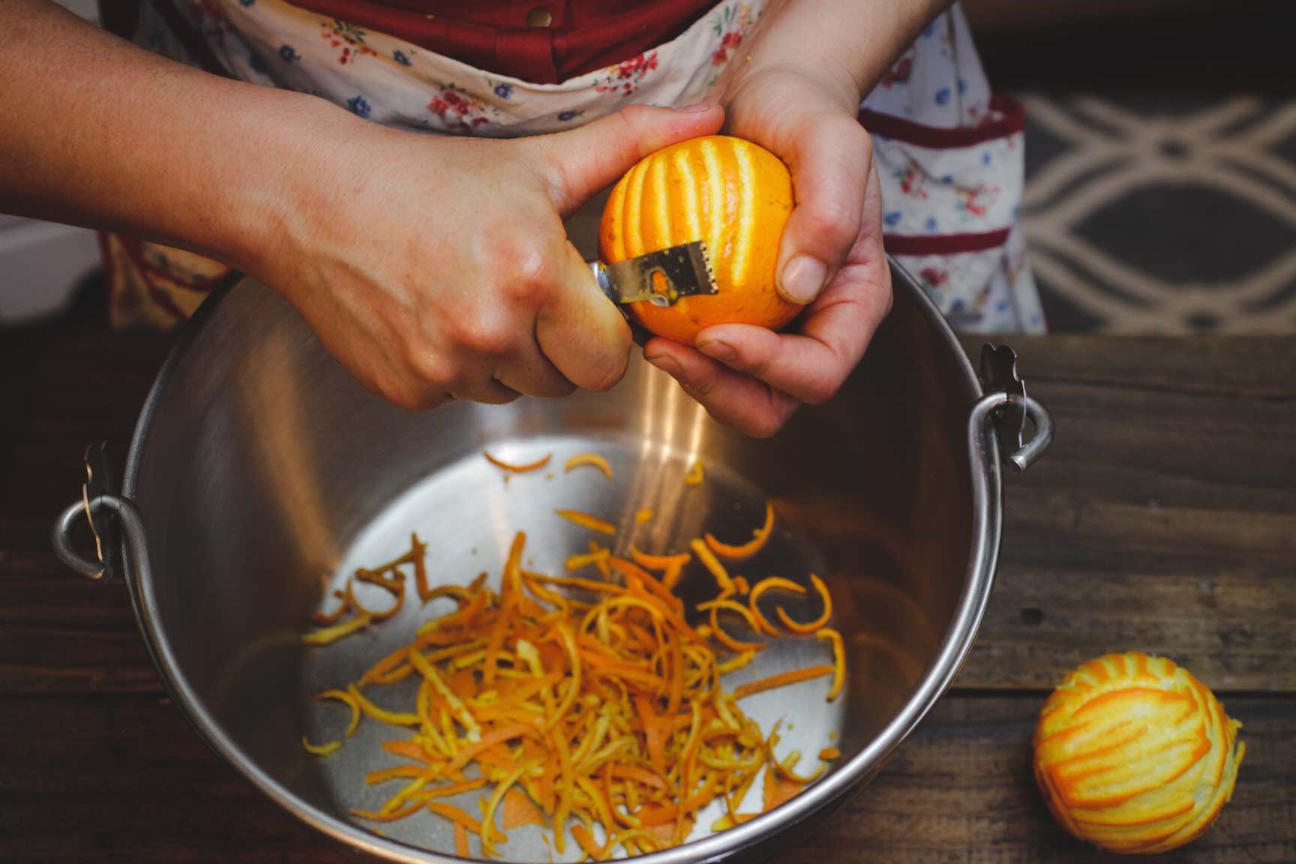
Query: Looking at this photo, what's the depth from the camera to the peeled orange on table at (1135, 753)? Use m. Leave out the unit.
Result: 0.519
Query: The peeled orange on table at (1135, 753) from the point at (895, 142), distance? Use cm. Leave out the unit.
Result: 32.2
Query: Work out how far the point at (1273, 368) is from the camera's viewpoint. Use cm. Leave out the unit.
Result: 68.7
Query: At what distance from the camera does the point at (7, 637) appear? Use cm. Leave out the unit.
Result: 60.3
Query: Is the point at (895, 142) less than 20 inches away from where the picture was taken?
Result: No
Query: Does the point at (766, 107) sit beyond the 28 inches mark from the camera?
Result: No
